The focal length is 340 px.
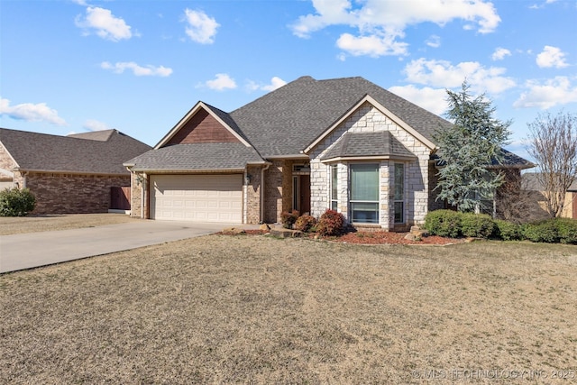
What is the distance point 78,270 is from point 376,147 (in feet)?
36.5

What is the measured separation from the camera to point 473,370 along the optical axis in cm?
384

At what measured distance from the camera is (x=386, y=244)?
11930 mm

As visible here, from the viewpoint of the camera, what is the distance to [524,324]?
5.14m

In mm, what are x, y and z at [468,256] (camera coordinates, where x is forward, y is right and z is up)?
(9961, 5337, -1899)

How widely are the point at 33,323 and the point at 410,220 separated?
1329 cm

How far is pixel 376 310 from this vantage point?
5633 mm

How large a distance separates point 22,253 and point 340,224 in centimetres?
1048

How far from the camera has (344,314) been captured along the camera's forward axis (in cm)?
548

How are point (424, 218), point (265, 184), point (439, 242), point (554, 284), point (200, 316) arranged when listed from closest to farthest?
1. point (200, 316)
2. point (554, 284)
3. point (439, 242)
4. point (424, 218)
5. point (265, 184)

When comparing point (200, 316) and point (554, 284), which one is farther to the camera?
point (554, 284)

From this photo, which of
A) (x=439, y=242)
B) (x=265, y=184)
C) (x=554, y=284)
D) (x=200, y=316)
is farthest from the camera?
(x=265, y=184)

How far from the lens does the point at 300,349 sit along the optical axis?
4277 millimetres

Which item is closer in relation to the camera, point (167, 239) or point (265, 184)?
point (167, 239)

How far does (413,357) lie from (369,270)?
4262mm

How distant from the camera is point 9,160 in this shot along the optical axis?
926 inches

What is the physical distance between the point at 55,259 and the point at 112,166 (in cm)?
2074

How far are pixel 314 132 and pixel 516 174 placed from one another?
9.88 m

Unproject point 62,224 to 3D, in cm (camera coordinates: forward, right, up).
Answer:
(1745, -1174, -164)

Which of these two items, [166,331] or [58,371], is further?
[166,331]

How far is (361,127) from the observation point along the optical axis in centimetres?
1550

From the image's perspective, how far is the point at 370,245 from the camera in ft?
38.9

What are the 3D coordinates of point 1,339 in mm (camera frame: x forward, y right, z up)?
(4469, -3822, -1956)
